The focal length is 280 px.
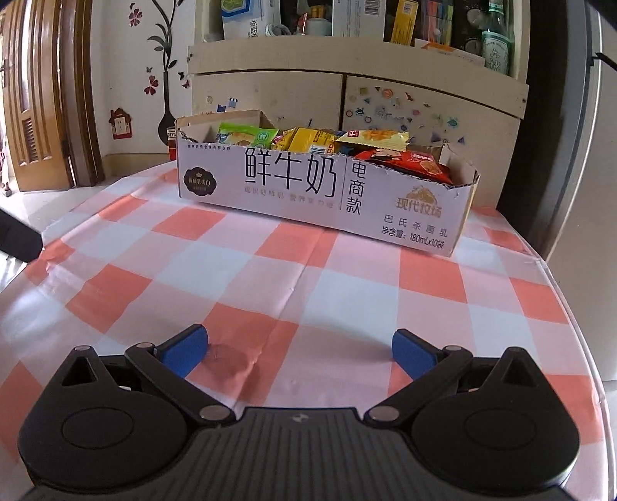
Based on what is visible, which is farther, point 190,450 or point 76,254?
point 76,254

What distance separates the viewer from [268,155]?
0.230m

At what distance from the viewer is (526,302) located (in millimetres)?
184

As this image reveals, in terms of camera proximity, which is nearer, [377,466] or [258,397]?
[377,466]

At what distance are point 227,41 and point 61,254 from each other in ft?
1.273

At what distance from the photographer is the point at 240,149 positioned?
235 mm

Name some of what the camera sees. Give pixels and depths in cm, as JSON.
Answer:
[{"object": "checked worktop", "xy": [347, 278], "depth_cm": 20.0}]

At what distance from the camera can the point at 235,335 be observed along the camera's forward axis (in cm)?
15.4

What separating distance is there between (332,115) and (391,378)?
366 mm

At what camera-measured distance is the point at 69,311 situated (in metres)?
0.155

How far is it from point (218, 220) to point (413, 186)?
0.175 metres

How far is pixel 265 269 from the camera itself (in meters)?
0.204

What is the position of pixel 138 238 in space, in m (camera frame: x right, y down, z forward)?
(-0.147, -0.023, 0.231)

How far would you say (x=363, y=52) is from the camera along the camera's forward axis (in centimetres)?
30.9

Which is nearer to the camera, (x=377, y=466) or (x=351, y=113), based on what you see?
(x=377, y=466)

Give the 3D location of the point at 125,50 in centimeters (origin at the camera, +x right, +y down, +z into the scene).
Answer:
(-75.5, -92.5, 80.9)

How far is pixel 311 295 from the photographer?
18.3 centimetres

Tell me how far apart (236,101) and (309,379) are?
43.1cm
